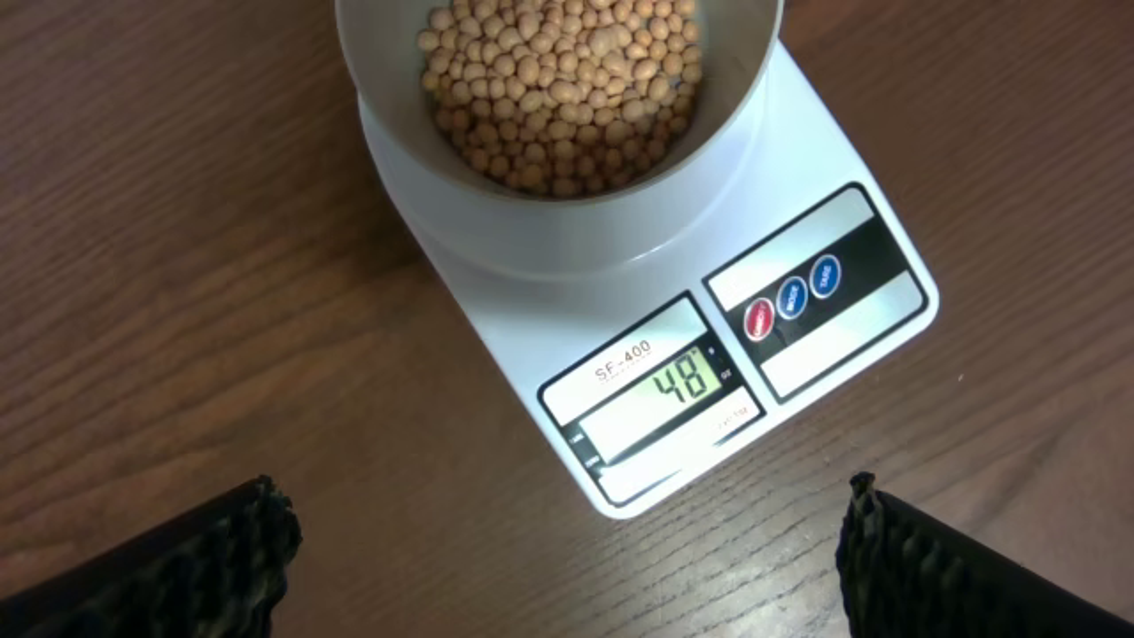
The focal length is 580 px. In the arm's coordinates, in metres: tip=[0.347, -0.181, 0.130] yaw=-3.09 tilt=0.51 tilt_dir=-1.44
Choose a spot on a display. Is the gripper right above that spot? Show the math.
Display: pixel (683, 383)
Going straight down, the gripper lands at: (581, 429)
Error right in the image ~ 0.037 m
Error up in the image ~ 0.018 m
Image right, in the arm's axes = (cos(yaw), sin(yaw)) = (cos(-3.09), sin(-3.09)) = (-0.999, -0.052)
Image up, in the arm's axes = (-sin(yaw), cos(yaw)) = (0.052, -0.999)
Move = error right * image right + error up * image up = 0.037 * (-0.999, -0.052) + 0.018 * (0.052, -0.999) = (-0.036, -0.020) m
Goal = tip + move = (0.347, -0.181) + (-0.036, -0.020) = (0.311, -0.201) m
Distance to move = sqrt((-0.036)**2 + (-0.020)**2) = 0.041 m
Lined up (within 0.02 m)? 0.041 >= 0.02, so no
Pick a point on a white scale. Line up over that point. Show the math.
White scale: pixel (670, 348)
Going straight down, the gripper lands at: (581, 429)
Error right in the image ~ 0.033 m
Error up in the image ~ 0.030 m
Image right, in the arm's axes = (cos(yaw), sin(yaw)) = (cos(-3.09), sin(-3.09)) = (-0.999, -0.052)
Image up, in the arm's axes = (-sin(yaw), cos(yaw)) = (0.052, -0.999)
Move = error right * image right + error up * image up = 0.033 * (-0.999, -0.052) + 0.030 * (0.052, -0.999) = (-0.031, -0.032) m
Goal = tip + move = (0.347, -0.181) + (-0.031, -0.032) = (0.316, -0.213) m
Distance to move = sqrt((-0.031)**2 + (-0.032)**2) = 0.045 m
Lined up before moving (within 0.02 m)? 0.045 >= 0.02, so no
